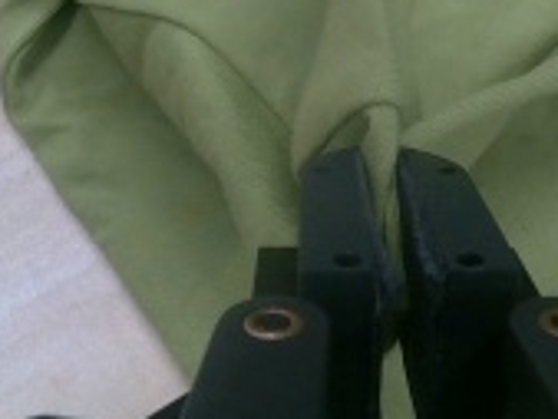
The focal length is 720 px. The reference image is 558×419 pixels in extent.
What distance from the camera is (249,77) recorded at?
14.1 cm

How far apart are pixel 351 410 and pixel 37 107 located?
0.110 m

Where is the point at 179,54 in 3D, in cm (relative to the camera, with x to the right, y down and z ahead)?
(-1.9, -3.0, 13.5)

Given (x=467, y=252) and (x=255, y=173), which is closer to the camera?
(x=467, y=252)

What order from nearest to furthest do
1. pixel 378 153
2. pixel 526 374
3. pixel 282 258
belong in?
pixel 526 374, pixel 282 258, pixel 378 153

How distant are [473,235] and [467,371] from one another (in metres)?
0.015

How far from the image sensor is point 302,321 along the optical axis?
7.4cm

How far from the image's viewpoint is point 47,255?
0.155 meters

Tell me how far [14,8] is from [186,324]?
3.21 inches

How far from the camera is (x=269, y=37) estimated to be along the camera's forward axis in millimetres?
145

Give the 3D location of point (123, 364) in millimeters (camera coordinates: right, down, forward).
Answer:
(-32, 32, 152)

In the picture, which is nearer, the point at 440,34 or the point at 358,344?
the point at 358,344

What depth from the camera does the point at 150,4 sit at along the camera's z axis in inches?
5.49

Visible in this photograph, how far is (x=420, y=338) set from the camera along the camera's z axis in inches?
3.28

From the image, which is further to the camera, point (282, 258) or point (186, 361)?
point (186, 361)

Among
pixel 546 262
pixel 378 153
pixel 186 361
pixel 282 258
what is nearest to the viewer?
pixel 282 258

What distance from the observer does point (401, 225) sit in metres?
0.096

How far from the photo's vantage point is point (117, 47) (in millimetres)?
153

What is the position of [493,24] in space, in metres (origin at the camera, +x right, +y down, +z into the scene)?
(0.057, -0.049, 0.183)

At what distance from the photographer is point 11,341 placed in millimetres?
150

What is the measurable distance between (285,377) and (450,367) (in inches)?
0.91

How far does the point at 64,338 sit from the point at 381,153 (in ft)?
0.262
